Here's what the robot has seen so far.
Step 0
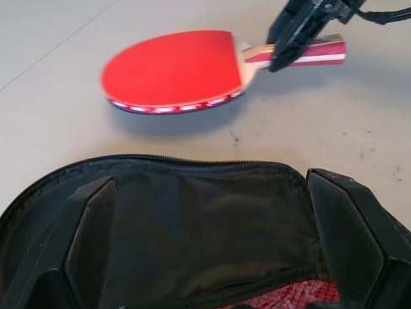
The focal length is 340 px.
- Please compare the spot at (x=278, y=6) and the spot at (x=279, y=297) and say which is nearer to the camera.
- I'd say the spot at (x=279, y=297).
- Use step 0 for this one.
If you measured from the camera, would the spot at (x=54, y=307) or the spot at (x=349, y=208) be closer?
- The spot at (x=54, y=307), by the look of it.
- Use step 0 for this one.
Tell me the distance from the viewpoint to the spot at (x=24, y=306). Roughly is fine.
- Looks like 7 centimeters.
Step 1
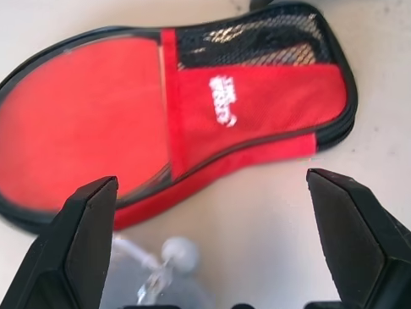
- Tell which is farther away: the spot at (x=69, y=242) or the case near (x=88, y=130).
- That's the case near (x=88, y=130).
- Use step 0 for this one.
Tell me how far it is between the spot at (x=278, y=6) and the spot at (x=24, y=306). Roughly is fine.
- Roughly 66 centimeters in a straight line.
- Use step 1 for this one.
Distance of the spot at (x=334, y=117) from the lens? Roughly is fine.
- Somewhere near 22 centimeters.
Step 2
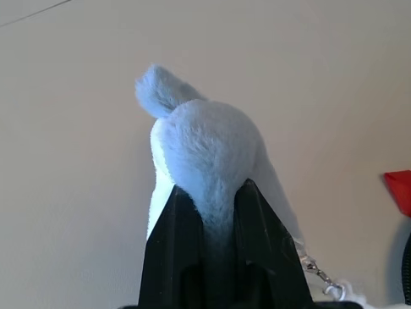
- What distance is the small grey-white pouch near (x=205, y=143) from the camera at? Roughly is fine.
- Around 10 centimeters.
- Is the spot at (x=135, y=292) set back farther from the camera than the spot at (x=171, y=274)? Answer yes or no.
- Yes
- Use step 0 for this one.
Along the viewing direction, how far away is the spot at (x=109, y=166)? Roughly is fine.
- About 33 centimeters from the camera.
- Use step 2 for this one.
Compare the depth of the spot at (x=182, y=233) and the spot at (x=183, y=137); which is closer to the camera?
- The spot at (x=182, y=233), it seems.
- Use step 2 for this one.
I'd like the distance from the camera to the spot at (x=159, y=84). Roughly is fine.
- 13 centimeters, roughly.
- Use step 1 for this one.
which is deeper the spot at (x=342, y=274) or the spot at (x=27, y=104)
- The spot at (x=27, y=104) is farther.
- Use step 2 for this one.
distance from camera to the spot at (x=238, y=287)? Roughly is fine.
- The camera is 9 centimeters from the spot at (x=238, y=287).
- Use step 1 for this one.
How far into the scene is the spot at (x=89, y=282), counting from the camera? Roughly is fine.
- It's about 9 centimeters away.
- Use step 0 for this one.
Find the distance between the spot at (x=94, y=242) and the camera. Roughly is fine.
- Somewhere near 10 centimeters.
